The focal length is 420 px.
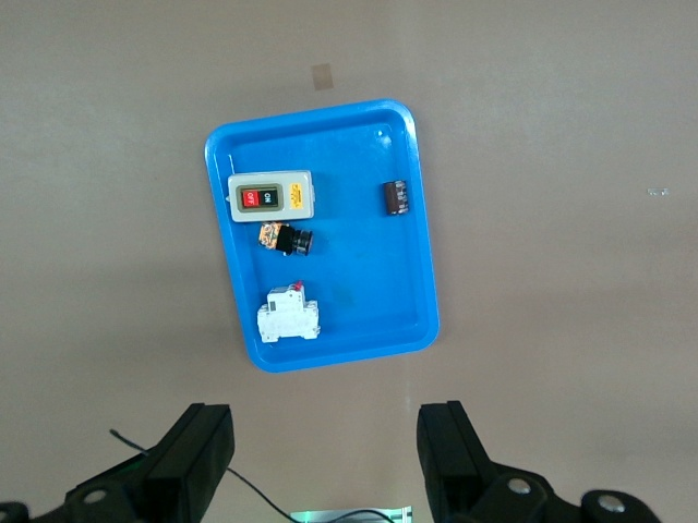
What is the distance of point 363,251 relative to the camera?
581 mm

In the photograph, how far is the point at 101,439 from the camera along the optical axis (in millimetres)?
631

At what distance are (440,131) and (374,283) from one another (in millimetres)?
221

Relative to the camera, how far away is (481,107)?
1.791 feet

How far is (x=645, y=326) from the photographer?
0.61m

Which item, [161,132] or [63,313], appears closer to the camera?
[161,132]

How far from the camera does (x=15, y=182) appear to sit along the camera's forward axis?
0.55 metres

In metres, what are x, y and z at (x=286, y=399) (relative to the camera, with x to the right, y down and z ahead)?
(-0.098, 0.197, 0.624)

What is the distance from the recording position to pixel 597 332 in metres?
0.61

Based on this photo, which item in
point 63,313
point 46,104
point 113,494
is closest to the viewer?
point 113,494

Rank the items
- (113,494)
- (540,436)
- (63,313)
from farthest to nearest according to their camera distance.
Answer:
(540,436), (63,313), (113,494)

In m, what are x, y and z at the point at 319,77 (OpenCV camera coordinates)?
(-0.042, -0.239, 0.534)

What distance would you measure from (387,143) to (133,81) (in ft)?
1.09

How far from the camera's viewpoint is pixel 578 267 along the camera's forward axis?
59.2 centimetres

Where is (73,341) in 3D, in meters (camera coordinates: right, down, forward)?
(-0.398, 0.108, 0.598)

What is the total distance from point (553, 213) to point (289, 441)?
50.6 centimetres

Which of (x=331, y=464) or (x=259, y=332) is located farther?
(x=331, y=464)

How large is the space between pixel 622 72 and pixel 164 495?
66.1 centimetres

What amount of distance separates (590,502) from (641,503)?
0.043ft

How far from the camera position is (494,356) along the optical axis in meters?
0.62

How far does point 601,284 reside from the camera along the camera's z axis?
59.8cm

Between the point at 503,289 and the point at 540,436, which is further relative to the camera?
the point at 540,436

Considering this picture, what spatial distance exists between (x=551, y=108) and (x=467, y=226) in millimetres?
185
